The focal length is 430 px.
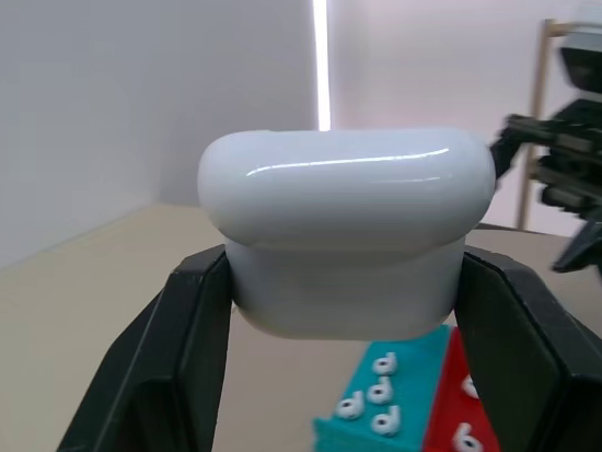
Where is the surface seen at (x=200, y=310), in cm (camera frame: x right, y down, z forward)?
(-1.7, 1.4, 7.3)

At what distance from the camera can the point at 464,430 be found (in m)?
0.284

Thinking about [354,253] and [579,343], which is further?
[354,253]

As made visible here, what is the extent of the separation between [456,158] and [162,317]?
56 millimetres

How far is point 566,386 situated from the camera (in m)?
0.060

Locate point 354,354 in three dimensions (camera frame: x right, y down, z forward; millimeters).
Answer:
(49, 118, 393)

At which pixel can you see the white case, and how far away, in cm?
(346,235), 7.6 cm

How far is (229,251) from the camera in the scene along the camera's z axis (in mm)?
90

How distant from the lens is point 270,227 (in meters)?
0.077

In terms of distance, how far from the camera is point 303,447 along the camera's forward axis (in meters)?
0.298

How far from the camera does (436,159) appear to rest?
0.073 metres

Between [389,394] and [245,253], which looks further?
[389,394]

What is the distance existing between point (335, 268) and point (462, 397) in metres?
0.295

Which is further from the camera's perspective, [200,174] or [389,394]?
[389,394]

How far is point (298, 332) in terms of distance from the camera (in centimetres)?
9.6

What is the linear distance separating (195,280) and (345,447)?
237 millimetres

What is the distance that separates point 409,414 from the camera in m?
0.310
